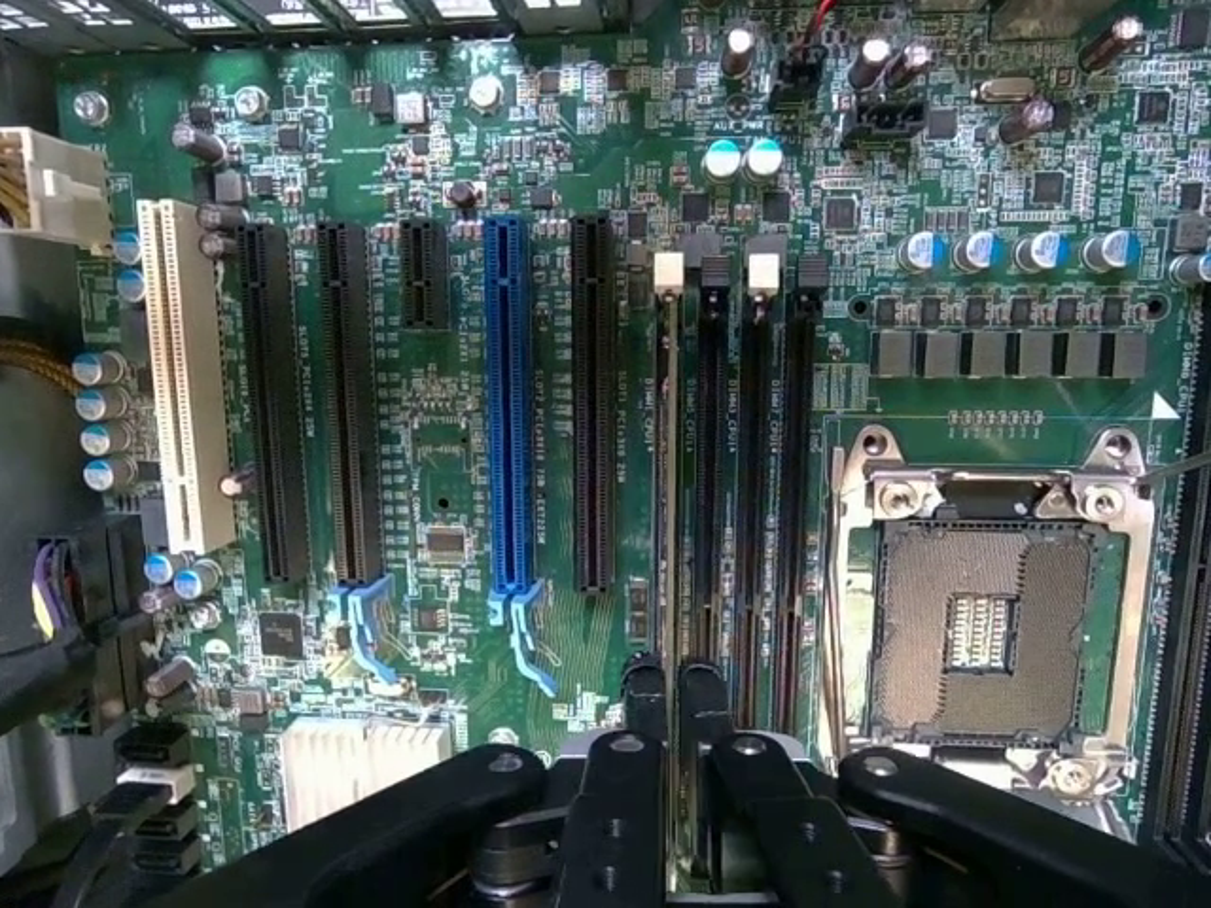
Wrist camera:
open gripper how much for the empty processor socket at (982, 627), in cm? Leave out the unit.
4.8
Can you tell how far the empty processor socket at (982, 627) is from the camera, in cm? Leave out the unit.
18.4
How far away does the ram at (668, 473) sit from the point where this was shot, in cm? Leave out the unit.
17.7
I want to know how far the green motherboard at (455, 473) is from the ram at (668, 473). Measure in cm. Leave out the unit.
5.5
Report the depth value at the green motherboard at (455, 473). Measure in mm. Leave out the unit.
191
